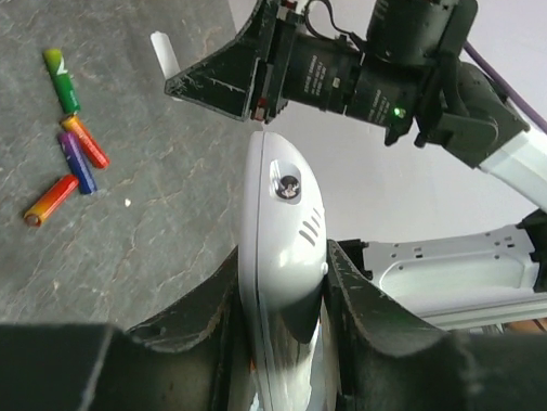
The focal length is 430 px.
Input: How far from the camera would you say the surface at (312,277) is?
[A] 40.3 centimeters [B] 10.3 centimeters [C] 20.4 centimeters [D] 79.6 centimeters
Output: [B] 10.3 centimeters
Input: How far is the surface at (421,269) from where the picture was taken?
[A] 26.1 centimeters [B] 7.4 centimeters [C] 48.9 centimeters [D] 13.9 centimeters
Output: [C] 48.9 centimeters
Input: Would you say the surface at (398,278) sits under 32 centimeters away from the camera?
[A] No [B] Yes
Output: [A] No
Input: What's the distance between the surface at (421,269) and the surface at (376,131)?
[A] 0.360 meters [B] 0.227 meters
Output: [A] 0.360 meters
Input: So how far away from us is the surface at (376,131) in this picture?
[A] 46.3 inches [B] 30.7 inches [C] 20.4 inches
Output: [B] 30.7 inches
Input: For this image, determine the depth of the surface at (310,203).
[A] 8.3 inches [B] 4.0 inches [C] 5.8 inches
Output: [B] 4.0 inches
